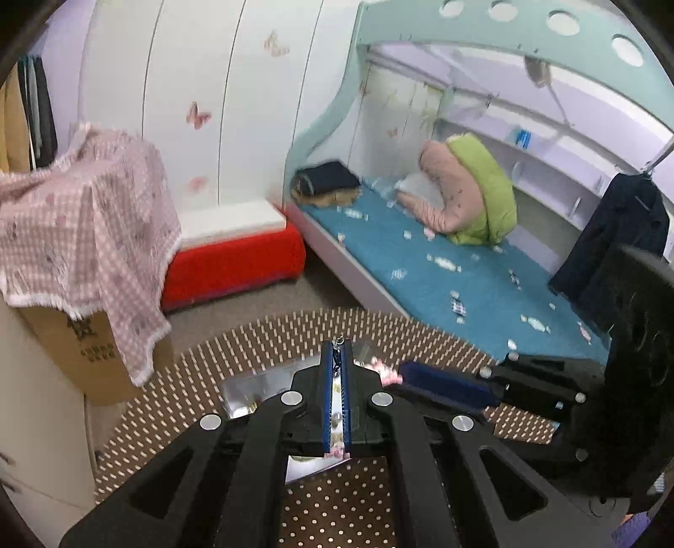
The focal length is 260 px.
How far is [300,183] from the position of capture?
4.183 ft

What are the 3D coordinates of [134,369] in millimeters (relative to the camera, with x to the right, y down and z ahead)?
(-565, 241, 527)

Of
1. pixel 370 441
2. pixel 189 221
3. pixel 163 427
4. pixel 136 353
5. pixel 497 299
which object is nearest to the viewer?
pixel 370 441

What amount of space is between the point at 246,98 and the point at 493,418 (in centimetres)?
145.4

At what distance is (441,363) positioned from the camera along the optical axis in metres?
0.320

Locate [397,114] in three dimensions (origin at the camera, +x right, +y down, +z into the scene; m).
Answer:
(0.398, -1.140, 1.477)

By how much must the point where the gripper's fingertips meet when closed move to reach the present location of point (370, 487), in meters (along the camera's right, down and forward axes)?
(0.031, 0.158, 0.058)

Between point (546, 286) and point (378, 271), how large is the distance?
1.057 meters

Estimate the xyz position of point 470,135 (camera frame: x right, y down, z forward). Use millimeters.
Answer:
(789, -880, 1233)

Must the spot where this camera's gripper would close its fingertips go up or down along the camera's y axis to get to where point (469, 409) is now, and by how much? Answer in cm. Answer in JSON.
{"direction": "down", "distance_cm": 2.4}

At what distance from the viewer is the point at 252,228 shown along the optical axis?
1.152m

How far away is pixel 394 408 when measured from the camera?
2.88 inches

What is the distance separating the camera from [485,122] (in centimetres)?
135.6

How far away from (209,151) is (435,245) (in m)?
1.227

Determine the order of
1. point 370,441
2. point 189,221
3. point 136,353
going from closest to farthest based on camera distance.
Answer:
point 370,441 < point 136,353 < point 189,221

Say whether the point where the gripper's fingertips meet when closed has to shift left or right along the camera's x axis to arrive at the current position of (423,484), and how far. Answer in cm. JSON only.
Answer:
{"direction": "right", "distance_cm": 2.0}

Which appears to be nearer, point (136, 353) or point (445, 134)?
point (136, 353)

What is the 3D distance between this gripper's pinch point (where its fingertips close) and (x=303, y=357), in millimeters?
181

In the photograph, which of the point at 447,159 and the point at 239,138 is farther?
the point at 447,159

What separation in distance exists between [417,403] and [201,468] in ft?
0.323

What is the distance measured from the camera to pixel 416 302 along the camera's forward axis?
85.9 cm

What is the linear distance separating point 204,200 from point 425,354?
1324 millimetres

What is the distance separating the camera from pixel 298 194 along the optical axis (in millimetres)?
1325

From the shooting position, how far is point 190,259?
0.981 metres

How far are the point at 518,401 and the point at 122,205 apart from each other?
0.840 metres

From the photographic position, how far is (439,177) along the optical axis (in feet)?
4.252

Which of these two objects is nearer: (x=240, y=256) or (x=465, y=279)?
(x=465, y=279)
